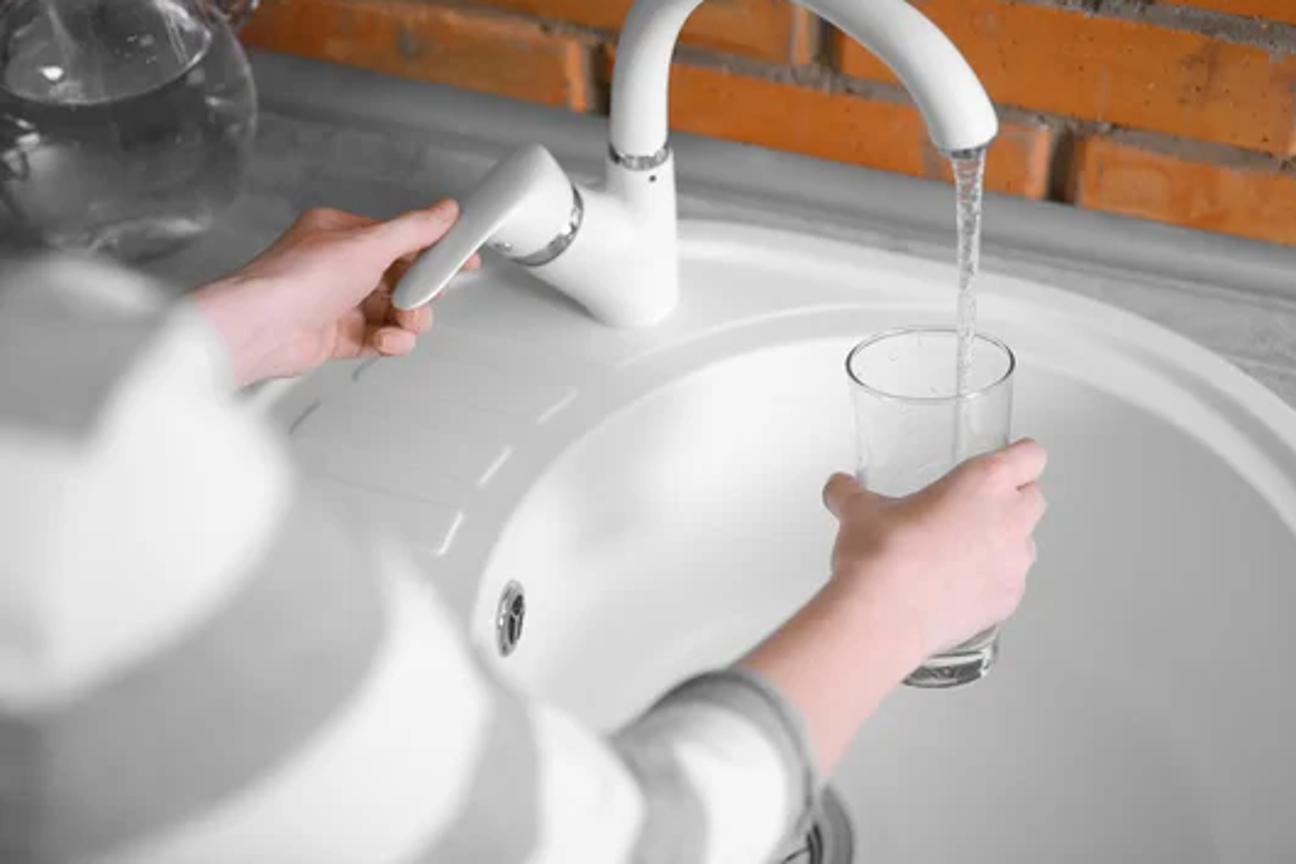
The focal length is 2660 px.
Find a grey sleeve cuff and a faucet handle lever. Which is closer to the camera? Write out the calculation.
Grey sleeve cuff: at (770, 723), depth ≈ 99.2 cm
Faucet handle lever: at (496, 218), depth ≈ 120.6 cm
Compare the depths: 99.2 < 120.6
Closer to the camera: grey sleeve cuff
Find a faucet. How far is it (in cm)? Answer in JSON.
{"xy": [638, 164], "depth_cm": 126.9}
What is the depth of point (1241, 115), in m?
1.318
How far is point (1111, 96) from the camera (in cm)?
133.9
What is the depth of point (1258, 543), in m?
1.232
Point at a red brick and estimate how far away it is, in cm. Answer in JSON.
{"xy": [1121, 72], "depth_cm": 132.8}
